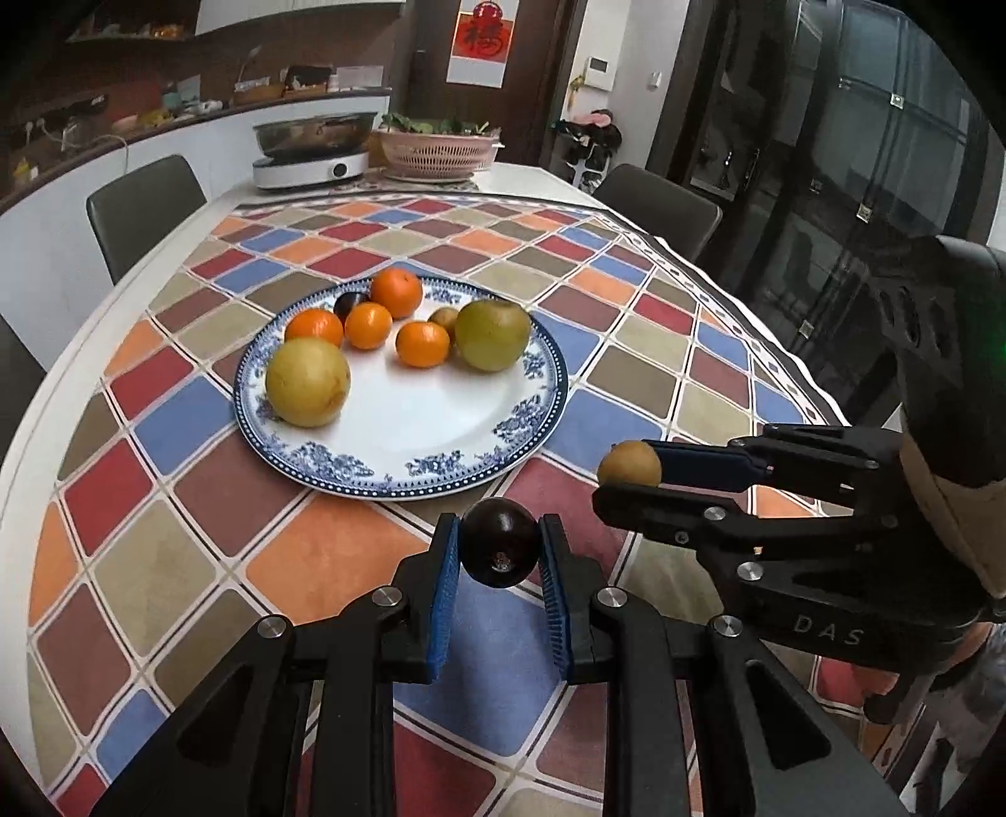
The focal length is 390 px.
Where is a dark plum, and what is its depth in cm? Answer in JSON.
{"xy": [498, 550], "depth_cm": 10.6}
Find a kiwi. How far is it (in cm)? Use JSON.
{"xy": [629, 464], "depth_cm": 14.0}
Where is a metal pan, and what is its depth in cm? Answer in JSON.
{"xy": [312, 151], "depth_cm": 51.6}
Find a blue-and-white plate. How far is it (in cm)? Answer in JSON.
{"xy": [403, 466], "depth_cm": 18.6}
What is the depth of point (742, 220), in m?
1.199
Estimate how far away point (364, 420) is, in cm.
21.0
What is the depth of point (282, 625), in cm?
6.6
